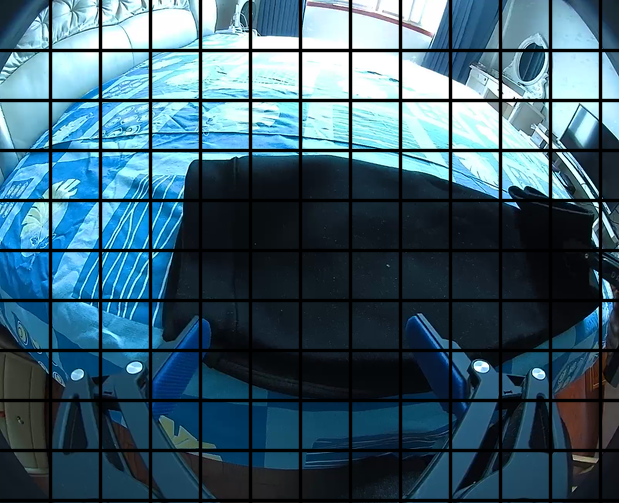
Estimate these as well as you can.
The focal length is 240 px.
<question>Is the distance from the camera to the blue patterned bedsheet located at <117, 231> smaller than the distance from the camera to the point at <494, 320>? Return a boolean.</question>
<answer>False</answer>
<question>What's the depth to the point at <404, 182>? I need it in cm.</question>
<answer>19.2 cm</answer>
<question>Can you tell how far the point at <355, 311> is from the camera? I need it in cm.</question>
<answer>14.2 cm</answer>
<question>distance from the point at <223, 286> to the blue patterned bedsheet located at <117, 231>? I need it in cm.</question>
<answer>13.6 cm</answer>
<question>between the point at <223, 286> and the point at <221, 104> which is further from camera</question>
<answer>The point at <221, 104></answer>
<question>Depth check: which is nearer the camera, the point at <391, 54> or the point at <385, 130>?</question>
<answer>The point at <385, 130></answer>
